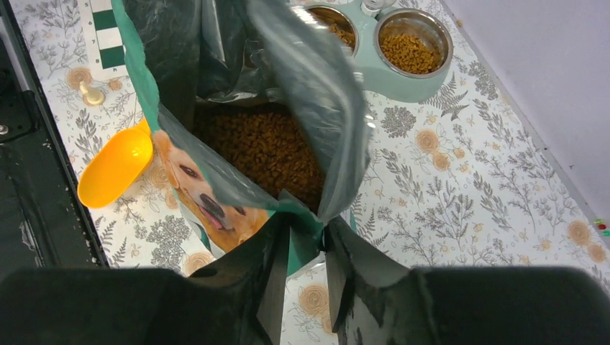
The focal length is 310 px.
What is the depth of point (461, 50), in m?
0.58
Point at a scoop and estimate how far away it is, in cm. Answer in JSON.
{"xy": [124, 158], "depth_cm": 44.4}
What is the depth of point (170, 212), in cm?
45.9
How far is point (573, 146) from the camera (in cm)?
52.1
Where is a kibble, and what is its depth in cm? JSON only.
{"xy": [405, 50], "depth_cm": 53.4}
